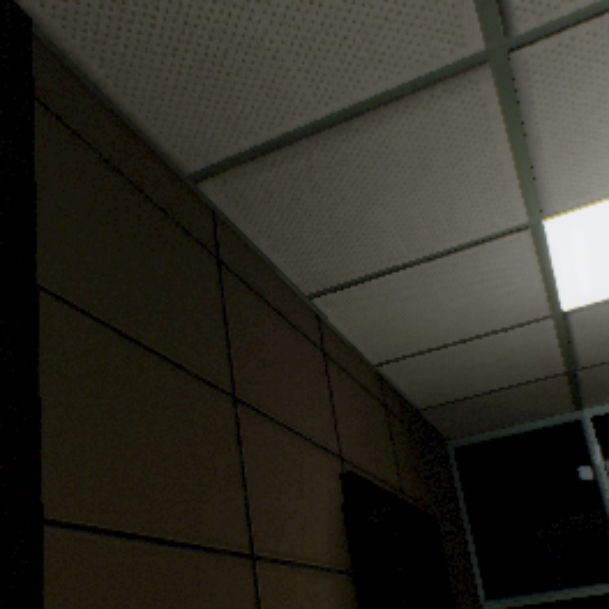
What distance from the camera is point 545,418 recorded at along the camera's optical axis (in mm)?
5623

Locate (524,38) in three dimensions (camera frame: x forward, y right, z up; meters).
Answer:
(2.16, 0.59, 0.70)

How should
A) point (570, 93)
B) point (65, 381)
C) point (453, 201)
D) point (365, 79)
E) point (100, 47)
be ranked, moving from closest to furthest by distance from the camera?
point (65, 381), point (100, 47), point (365, 79), point (570, 93), point (453, 201)

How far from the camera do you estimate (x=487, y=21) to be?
2.08 m

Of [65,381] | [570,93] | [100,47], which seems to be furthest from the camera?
[570,93]

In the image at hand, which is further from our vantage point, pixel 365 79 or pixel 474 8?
pixel 365 79

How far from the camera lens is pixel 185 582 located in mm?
1700

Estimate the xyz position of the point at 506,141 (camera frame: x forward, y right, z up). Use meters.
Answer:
(2.53, 0.64, 0.50)

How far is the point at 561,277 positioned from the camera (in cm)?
348

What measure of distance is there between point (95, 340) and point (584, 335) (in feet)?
10.5

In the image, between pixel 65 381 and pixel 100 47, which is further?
pixel 100 47

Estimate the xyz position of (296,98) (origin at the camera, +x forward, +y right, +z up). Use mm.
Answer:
(2190, -31, 564)

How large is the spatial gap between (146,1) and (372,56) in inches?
24.3

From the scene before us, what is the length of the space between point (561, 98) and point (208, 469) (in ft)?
5.03

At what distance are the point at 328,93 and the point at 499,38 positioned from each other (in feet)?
1.56

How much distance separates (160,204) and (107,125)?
0.89ft

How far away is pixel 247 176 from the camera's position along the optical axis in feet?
8.09

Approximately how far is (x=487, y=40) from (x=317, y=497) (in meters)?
1.61

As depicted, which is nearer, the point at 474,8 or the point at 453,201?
the point at 474,8

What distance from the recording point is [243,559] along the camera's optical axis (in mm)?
2014

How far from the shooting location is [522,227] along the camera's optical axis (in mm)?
3052

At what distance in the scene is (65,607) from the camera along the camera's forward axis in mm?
1293

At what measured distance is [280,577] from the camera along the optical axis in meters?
2.20
